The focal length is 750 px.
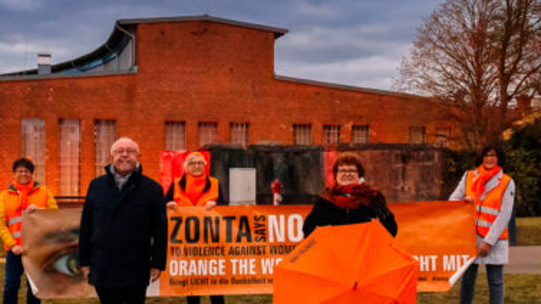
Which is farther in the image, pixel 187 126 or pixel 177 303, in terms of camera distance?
pixel 187 126

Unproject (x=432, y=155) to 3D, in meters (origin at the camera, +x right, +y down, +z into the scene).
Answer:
(5.62, 0.12, 26.44)

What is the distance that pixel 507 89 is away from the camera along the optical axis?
104 ft

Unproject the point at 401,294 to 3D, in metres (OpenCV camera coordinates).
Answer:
(0.93, 1.01, 5.41)

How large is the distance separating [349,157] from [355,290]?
116 cm

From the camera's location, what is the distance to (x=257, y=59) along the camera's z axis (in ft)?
106

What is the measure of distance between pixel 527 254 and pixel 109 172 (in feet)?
43.3

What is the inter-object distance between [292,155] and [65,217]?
56.3ft

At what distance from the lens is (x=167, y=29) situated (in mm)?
30947

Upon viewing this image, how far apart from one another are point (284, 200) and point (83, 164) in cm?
957

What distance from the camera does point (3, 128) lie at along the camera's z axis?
28.7 m

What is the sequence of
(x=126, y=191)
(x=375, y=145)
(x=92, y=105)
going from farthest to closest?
1. (x=92, y=105)
2. (x=375, y=145)
3. (x=126, y=191)

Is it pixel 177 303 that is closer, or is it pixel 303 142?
pixel 177 303

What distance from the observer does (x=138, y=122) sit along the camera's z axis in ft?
100

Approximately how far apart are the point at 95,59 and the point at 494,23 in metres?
20.4

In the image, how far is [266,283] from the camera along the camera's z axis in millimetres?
8284

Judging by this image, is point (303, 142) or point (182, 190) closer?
point (182, 190)

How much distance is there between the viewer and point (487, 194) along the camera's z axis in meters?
7.80

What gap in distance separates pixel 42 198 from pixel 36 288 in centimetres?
98

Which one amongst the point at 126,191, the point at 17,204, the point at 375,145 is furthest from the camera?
the point at 375,145

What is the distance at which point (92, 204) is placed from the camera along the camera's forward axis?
6.17 meters

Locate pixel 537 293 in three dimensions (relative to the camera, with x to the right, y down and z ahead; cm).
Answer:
(367, 194, 1057)

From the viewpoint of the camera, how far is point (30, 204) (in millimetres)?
8073
